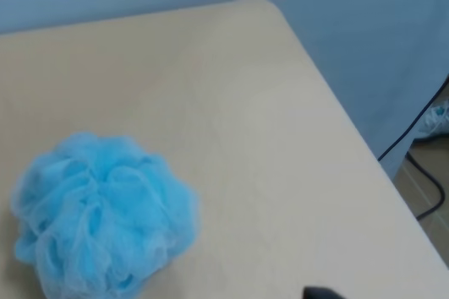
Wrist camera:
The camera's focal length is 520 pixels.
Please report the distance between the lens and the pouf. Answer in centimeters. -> around 35.3 cm
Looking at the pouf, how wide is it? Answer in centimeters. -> around 12.5 cm
